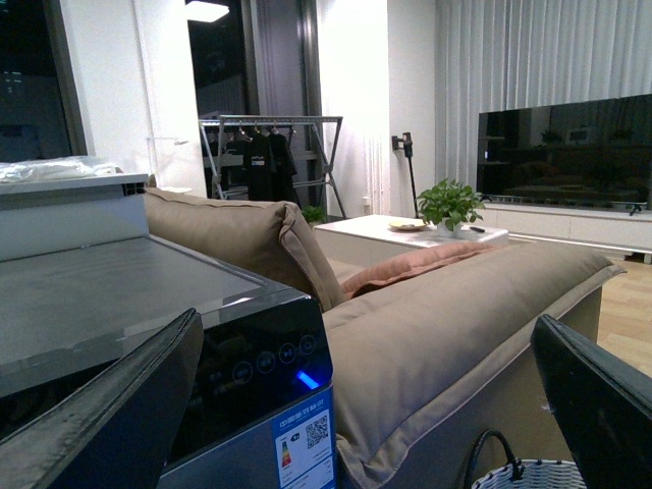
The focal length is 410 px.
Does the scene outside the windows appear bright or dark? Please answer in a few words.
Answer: It appears dark.
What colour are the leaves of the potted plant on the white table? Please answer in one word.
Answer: Green
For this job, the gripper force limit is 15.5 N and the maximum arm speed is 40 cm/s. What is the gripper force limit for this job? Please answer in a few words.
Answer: 15.5 N
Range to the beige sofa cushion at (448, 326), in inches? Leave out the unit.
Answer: 25.8
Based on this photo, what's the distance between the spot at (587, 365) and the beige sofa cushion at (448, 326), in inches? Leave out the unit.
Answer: 23.7
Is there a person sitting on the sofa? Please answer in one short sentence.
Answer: No, nobody is sitting on the sofa.
